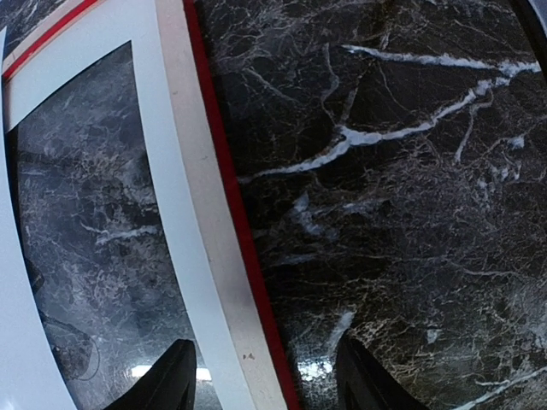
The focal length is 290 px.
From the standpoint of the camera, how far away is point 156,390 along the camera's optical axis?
6.1 centimetres

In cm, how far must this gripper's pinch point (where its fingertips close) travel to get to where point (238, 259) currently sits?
5.0

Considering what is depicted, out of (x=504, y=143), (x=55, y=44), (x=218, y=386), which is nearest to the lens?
(x=504, y=143)

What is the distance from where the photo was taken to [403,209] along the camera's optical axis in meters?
0.121

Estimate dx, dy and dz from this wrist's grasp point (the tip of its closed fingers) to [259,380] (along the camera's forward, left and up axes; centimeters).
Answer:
(4.0, 0.4, -3.8)

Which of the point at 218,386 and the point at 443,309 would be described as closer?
the point at 443,309

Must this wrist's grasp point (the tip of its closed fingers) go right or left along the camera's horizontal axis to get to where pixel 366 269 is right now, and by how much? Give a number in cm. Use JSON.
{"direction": "right", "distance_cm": 4.5}

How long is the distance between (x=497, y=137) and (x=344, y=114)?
0.261 ft

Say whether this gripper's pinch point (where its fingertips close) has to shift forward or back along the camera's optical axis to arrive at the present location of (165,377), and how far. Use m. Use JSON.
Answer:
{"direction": "back", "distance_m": 0.027}

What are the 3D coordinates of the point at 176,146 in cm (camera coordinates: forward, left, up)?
(14.3, 4.6, 3.0)

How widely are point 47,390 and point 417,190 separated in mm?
328

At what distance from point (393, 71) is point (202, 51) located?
99 mm

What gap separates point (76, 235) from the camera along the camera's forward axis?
161 mm

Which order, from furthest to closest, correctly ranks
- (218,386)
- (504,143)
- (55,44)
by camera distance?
(55,44), (218,386), (504,143)

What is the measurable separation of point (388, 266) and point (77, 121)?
0.660 feet

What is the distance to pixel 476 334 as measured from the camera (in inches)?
4.40

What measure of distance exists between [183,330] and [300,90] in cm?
13.7

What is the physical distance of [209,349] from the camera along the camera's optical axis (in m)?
0.141

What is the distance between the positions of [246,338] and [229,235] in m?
0.052

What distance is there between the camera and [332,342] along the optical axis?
12.8 centimetres

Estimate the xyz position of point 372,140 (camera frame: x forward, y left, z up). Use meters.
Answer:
(0.124, -0.048, 0.029)

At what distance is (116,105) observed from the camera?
0.153 m

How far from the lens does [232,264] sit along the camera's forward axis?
0.135 m

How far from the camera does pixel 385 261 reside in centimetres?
12.3

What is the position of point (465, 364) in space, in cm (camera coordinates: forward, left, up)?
(11.3, -10.4, -8.3)
